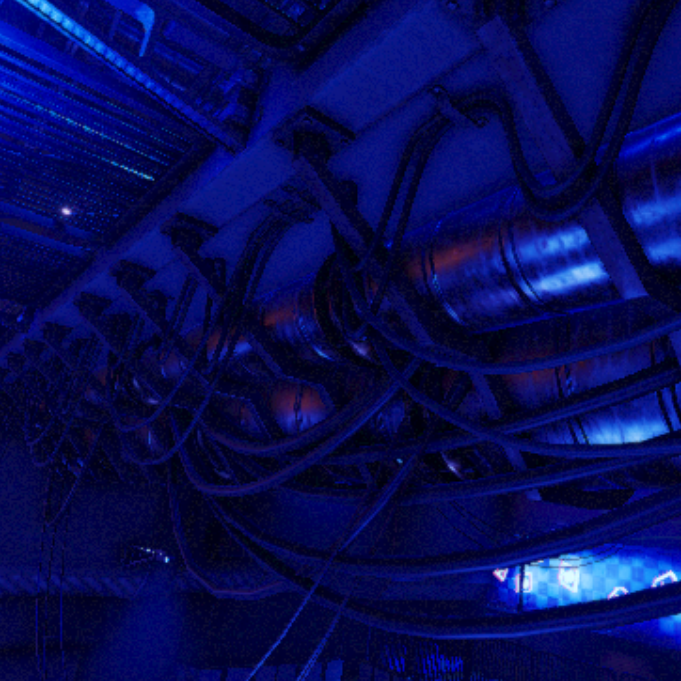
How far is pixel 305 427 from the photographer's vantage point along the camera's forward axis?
6764mm

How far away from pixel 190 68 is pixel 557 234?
26.7ft

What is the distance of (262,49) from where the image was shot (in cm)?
351

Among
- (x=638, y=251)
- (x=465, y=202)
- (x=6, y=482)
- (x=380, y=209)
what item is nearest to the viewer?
(x=638, y=251)

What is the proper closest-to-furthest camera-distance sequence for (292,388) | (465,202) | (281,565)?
(465,202) < (281,565) < (292,388)

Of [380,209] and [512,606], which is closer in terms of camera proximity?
[380,209]

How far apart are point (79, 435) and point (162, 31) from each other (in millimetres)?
12503

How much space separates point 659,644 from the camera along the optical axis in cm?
1859

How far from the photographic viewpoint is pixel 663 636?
61.1 feet

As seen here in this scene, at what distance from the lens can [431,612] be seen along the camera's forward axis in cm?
2632

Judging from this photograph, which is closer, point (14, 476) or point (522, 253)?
point (522, 253)

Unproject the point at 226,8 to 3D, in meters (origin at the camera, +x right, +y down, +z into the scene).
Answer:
(-0.59, -1.80, 3.36)

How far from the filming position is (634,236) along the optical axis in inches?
103

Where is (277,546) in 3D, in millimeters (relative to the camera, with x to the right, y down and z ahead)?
(-531, 1911, 5846)

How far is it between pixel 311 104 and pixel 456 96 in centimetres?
82

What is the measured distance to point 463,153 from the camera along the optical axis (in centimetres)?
370

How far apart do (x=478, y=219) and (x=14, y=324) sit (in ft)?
28.3

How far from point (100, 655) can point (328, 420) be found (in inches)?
683

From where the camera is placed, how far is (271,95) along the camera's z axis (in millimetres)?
3905

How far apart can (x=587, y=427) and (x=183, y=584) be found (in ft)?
63.2

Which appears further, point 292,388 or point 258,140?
point 292,388

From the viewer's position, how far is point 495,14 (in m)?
2.31

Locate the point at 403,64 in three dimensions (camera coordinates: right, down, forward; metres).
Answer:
(0.33, -1.39, 2.99)
